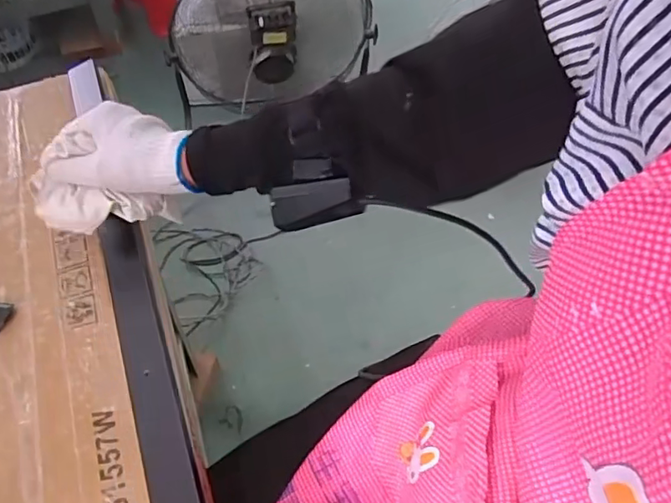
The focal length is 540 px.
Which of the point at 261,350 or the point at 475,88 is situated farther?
the point at 261,350

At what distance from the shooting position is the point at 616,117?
235mm

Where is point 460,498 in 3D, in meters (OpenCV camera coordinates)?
(0.079, 0.160, 0.357)

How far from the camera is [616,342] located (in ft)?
0.75

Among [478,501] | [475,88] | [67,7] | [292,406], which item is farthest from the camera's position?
[67,7]

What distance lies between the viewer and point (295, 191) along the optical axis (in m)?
0.41

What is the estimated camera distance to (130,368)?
16.97 inches

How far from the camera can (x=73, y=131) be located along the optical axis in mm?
454

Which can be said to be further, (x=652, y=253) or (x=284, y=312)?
(x=284, y=312)

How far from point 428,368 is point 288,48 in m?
1.16

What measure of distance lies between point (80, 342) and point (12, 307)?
82 mm

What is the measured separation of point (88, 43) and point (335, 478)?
2.06 m

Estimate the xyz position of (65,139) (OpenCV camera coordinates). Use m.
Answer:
(-0.236, -0.097, 0.452)

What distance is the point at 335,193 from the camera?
39.9 centimetres

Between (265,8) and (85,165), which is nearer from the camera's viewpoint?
(85,165)

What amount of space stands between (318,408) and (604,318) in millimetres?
346

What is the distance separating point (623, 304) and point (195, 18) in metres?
1.49

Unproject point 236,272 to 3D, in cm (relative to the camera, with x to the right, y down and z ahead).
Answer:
(-26.0, 5.6, 137.3)

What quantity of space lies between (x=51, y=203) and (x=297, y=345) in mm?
868

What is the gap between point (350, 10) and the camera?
151.6 cm

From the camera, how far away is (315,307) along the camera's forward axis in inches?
50.56

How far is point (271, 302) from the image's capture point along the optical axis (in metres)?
1.33

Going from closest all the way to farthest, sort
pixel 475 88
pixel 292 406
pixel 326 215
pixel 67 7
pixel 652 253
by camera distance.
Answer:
pixel 652 253 < pixel 475 88 < pixel 326 215 < pixel 292 406 < pixel 67 7
